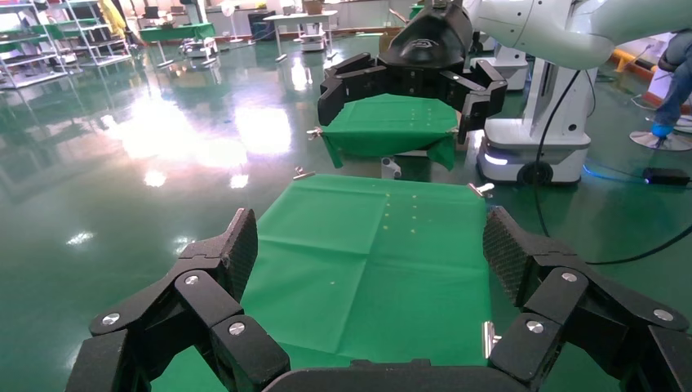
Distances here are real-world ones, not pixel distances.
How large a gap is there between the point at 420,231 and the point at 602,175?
246.2cm

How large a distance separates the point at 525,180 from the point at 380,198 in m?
1.92

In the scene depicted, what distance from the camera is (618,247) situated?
6.624 ft

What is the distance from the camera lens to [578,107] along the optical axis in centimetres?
231.3

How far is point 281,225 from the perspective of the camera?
0.99 m

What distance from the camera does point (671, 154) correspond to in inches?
115.72

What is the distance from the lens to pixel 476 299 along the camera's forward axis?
0.76m

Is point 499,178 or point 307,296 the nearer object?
point 307,296

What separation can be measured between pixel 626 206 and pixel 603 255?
0.64 m

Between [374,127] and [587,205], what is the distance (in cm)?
167.0

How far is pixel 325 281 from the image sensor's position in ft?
2.68

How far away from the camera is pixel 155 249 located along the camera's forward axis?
2.21 m

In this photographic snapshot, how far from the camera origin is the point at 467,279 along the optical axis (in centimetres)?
80.7

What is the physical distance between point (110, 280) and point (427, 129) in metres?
1.91

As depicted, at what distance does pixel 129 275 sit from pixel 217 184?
3.297 feet

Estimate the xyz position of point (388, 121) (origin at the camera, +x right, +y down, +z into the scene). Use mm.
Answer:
(202, -389, 1746)

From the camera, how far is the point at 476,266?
32.97 inches

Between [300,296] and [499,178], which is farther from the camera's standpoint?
[499,178]

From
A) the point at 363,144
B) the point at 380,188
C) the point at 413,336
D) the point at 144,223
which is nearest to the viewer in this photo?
the point at 413,336

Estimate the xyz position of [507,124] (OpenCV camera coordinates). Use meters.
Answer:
(1.220, -0.577, 2.692)

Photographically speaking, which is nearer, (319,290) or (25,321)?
(319,290)

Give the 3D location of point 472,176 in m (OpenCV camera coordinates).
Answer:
(0.976, -0.184, 2.766)

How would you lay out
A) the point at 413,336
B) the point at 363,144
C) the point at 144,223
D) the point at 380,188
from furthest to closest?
the point at 144,223 > the point at 363,144 > the point at 380,188 > the point at 413,336
